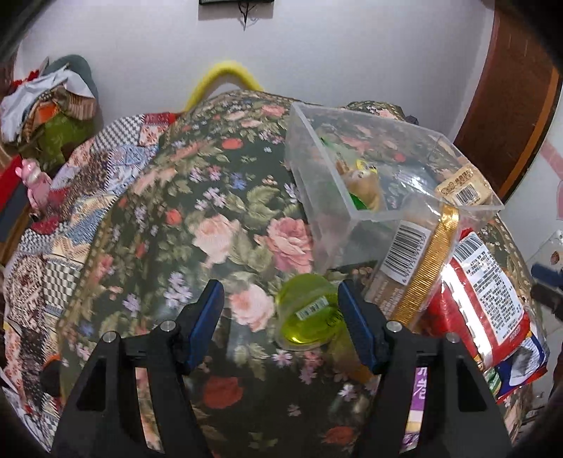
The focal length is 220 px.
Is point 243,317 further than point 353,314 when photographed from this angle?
Yes

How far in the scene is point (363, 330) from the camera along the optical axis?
74 millimetres

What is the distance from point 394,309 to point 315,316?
0.159ft

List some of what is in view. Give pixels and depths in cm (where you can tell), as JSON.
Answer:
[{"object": "brown door", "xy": [510, 88]}, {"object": "tan cracker pack", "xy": [463, 185], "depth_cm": 19.4}, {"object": "floral bedspread", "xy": [218, 226], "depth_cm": 19.3}, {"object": "gold-edged bag", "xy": [415, 268], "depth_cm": 9.6}, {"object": "green jelly cup", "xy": [310, 310], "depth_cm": 12.3}, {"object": "patchwork quilt", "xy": [42, 247]}]

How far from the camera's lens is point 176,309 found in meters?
0.14

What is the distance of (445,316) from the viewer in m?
0.10

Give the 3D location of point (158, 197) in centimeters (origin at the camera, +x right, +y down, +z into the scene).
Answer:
(-14.6, -3.5, 22.2)

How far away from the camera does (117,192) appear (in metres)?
0.53

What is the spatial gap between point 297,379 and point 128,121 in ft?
2.88

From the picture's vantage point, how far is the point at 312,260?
0.19 m

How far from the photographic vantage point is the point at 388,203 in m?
0.23

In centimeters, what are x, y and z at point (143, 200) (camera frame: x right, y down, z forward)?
(-18.3, -3.6, 24.1)

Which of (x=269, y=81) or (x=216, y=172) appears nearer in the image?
(x=216, y=172)

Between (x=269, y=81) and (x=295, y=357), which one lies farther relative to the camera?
(x=269, y=81)

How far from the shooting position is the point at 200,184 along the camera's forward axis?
0.22 meters

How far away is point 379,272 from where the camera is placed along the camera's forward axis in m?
0.11

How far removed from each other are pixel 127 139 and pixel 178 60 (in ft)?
2.38

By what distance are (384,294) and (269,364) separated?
0.295 ft
